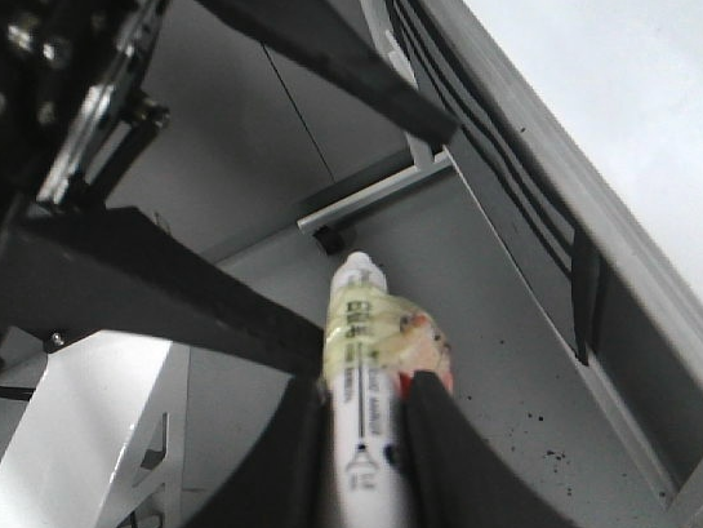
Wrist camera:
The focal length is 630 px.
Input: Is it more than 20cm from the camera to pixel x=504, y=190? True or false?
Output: True.
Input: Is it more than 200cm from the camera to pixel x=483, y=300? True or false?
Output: False.
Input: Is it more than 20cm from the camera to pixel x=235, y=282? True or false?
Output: False.
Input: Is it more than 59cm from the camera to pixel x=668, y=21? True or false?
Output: False.
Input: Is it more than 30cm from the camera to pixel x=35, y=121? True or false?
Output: False.
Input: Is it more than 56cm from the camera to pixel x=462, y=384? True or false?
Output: True.
